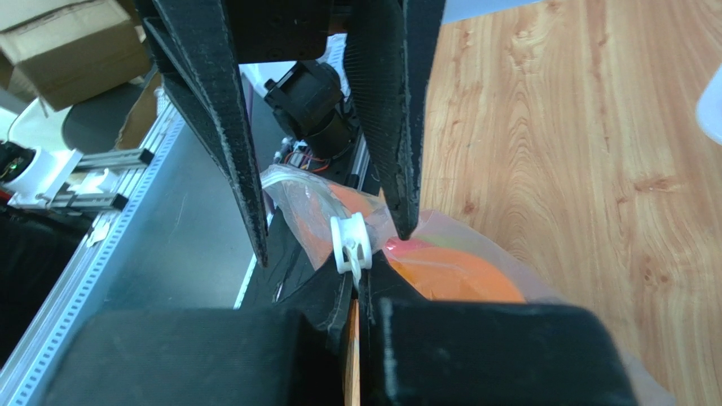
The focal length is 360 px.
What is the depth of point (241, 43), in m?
0.131
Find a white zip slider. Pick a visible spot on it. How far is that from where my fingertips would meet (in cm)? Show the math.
Where the fingertips would meet: pixel (354, 243), depth ≈ 14.9 cm
White zip slider: pixel (349, 245), depth ≈ 11.8 cm
Forward = object depth - fingertip depth = 11.8 - 14.9 = -3.1 cm
Right of the fingertips ≈ -0.2 cm
Down from the fingertips ≈ -0.3 cm
Total distance = sqrt(forward^2 + right^2 + down^2) = sqrt((-3.1)^2 + (-0.2)^2 + (-0.3)^2) = 3.1 cm
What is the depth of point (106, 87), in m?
1.152
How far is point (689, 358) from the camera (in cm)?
26.8
